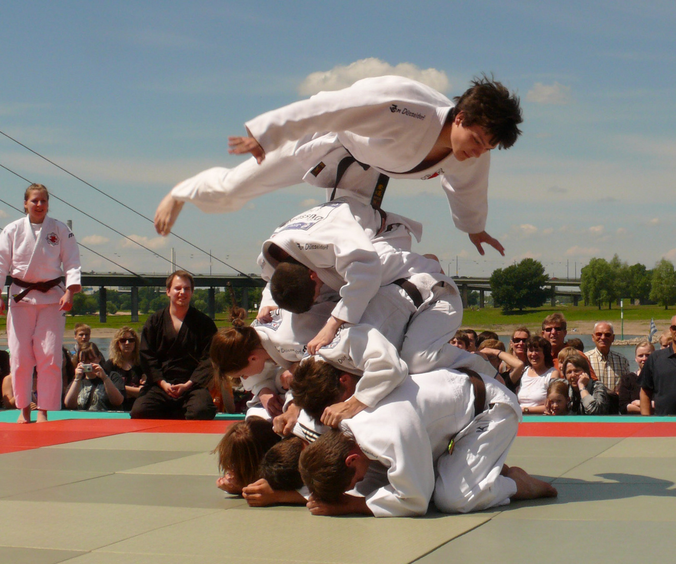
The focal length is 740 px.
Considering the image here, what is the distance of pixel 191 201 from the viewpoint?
3252mm

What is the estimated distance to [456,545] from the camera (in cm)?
241

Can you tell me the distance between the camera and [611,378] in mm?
7617

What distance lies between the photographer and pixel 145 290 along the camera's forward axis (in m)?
37.6

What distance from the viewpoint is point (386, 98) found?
2.90 metres

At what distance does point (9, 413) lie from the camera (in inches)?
295

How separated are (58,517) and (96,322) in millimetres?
38105

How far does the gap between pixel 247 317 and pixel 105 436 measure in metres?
2.14

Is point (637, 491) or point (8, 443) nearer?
point (637, 491)

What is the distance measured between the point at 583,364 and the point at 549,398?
445mm

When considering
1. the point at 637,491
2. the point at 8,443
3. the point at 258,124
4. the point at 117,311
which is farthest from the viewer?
the point at 117,311

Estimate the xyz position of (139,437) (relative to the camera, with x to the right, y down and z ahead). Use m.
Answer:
(-1.51, 1.18, 5.59)

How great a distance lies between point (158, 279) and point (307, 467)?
3031 centimetres

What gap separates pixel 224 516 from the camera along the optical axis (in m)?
2.97

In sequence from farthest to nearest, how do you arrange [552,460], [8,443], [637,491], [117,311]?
[117,311]
[8,443]
[552,460]
[637,491]

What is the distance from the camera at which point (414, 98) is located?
2.96m

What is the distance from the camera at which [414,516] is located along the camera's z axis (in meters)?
2.91

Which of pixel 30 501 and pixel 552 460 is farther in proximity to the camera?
pixel 552 460

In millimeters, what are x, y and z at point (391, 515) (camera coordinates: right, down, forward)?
(211, 918, 2885)

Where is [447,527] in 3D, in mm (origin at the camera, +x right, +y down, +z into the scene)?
(401, 899, 2688)

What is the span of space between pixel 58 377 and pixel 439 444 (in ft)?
14.7

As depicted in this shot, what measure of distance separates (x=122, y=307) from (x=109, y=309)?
35.2ft
